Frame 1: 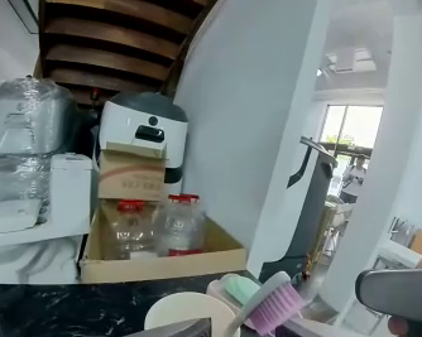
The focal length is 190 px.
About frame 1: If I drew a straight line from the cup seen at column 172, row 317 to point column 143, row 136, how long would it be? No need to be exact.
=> 43 inches.
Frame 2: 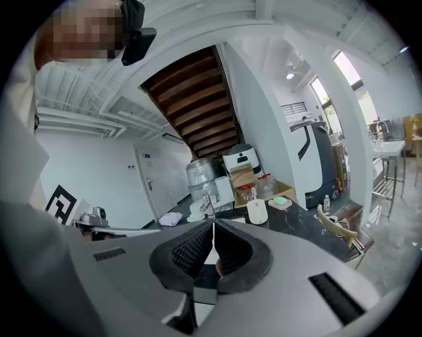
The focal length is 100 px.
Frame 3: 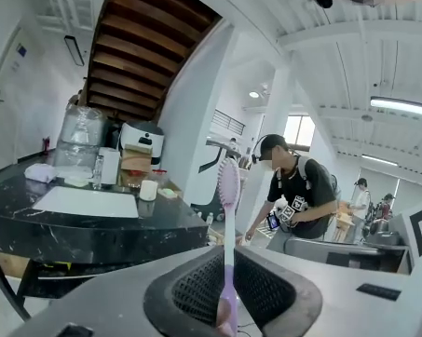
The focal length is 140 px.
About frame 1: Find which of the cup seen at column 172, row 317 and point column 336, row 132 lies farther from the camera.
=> Point column 336, row 132.
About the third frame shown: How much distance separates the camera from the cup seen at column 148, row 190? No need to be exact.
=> 29 inches.
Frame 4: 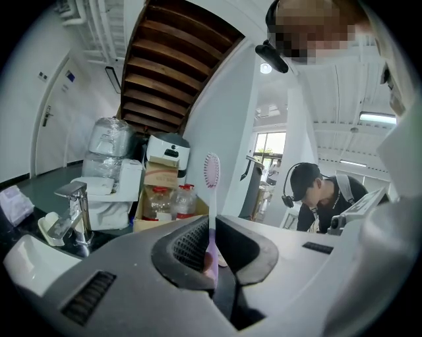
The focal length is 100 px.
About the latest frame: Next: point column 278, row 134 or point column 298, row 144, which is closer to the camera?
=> Point column 298, row 144.
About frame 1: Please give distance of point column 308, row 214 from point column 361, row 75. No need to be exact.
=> 252 inches.
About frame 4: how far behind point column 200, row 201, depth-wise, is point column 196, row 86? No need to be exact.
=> 12 inches.
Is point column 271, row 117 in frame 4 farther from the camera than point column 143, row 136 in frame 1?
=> Yes.
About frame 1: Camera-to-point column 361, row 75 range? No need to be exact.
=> 195 inches.
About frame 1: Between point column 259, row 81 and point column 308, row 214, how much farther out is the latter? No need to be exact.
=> 11 inches.
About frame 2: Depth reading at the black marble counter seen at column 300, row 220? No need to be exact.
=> 12 inches.
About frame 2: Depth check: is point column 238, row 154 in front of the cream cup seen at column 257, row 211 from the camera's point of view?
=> No.
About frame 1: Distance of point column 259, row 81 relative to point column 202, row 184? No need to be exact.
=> 26 inches.
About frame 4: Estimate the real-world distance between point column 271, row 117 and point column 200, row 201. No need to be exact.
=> 266 inches.
